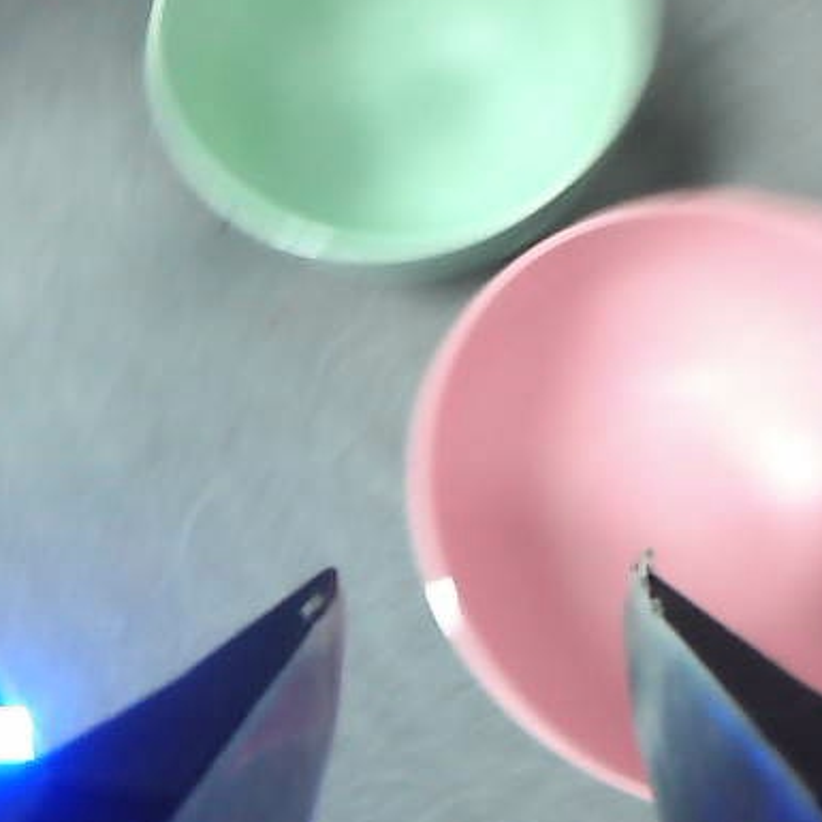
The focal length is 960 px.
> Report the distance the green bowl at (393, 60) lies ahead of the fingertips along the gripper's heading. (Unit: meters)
About 0.25m.
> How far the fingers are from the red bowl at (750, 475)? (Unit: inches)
I estimate 7in.
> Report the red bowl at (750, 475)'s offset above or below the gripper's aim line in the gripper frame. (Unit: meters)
It's 0.06m down.
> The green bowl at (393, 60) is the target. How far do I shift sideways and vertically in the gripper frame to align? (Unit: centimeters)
Go 3cm left and 6cm up.
